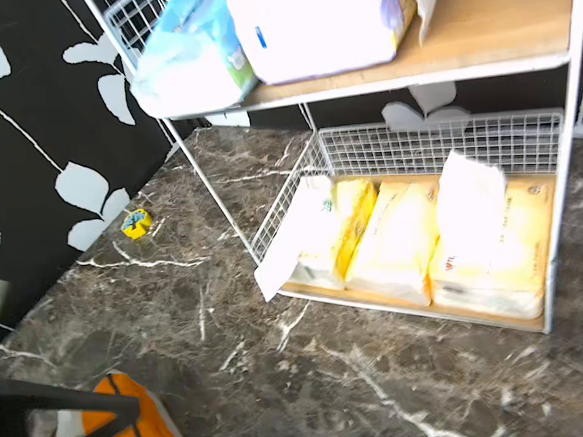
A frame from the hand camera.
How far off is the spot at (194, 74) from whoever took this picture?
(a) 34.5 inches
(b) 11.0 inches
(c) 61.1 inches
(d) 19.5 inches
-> (b)
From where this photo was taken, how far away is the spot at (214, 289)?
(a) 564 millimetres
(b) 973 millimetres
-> (a)
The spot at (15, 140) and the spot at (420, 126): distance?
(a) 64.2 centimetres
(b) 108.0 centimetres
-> (a)
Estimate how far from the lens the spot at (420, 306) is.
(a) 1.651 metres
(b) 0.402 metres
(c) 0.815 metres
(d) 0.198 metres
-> (b)
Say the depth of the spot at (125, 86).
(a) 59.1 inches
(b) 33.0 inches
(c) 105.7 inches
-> (b)
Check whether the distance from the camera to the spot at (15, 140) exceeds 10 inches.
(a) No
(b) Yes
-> (b)
